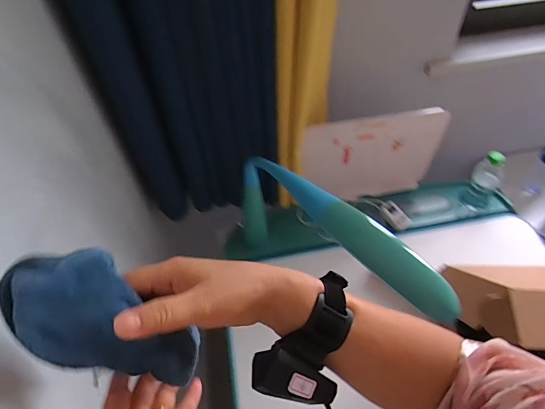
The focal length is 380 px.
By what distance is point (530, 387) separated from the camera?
23.9 centimetres

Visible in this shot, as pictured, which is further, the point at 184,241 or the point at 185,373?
the point at 184,241

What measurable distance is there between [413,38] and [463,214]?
0.488 meters

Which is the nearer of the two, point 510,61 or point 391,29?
point 391,29

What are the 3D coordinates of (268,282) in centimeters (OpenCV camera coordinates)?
(-0.2, 6.0, 29.2)

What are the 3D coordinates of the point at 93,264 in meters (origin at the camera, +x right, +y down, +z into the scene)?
(-0.128, 0.043, 0.281)

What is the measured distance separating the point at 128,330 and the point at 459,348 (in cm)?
26.2

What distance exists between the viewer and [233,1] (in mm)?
585

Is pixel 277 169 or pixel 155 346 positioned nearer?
pixel 155 346

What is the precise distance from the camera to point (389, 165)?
3.091 ft

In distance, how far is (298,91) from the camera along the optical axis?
71.1 cm

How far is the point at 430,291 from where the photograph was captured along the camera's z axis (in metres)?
0.539

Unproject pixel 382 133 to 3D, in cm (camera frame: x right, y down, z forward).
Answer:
(25.6, -16.4, 86.5)

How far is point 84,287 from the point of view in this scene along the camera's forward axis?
0.268m

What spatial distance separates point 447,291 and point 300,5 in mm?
489

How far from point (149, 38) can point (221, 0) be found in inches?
5.56

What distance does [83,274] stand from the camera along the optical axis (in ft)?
0.895

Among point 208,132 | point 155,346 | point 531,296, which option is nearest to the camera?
point 155,346

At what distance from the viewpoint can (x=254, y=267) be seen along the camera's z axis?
0.304 metres

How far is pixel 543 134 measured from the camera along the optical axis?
0.989m

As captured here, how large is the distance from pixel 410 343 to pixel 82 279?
0.258 m

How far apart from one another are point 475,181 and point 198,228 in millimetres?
851

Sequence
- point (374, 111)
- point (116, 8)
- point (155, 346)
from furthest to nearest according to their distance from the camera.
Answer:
point (374, 111) → point (116, 8) → point (155, 346)
